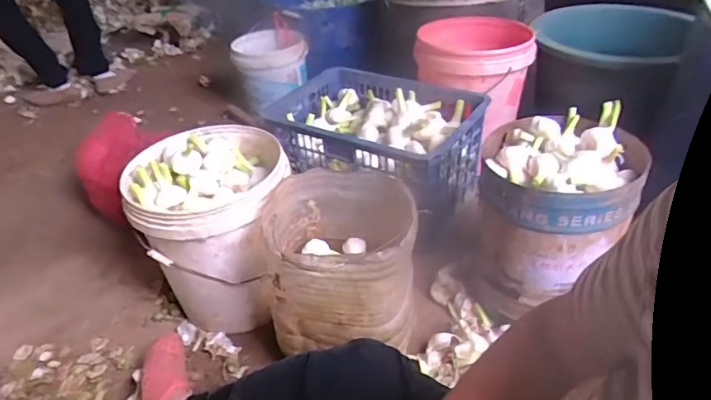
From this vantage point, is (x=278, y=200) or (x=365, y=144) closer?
(x=278, y=200)

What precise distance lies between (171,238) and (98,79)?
1595mm

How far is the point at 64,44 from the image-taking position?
95.53 inches

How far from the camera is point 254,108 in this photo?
178.6 cm

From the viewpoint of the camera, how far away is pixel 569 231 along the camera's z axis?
2.527ft

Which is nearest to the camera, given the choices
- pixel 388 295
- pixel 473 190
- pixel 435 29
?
pixel 388 295

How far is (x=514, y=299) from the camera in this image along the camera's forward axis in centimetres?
89.0

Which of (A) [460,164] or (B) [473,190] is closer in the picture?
(A) [460,164]

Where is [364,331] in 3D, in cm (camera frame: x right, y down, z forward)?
(1.4, 21.4, 77.8)

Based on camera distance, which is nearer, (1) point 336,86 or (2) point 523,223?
(2) point 523,223

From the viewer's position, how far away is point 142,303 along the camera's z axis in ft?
3.53

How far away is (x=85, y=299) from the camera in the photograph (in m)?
1.13

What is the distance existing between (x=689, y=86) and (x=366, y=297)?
838 mm

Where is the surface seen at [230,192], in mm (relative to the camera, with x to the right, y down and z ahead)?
(-250, -16, 960)

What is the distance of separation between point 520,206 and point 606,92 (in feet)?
2.42

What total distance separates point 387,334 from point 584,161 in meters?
0.45

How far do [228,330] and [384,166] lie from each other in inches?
18.95

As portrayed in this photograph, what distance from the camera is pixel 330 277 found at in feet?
2.34

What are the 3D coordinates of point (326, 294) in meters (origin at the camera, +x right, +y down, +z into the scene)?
(-0.044, 0.146, 0.741)

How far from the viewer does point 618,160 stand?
0.83 m

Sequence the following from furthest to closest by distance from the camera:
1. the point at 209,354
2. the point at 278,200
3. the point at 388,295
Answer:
the point at 209,354 > the point at 278,200 > the point at 388,295

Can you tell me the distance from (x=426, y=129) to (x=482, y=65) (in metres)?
0.24

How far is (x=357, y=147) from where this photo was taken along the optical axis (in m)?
1.09
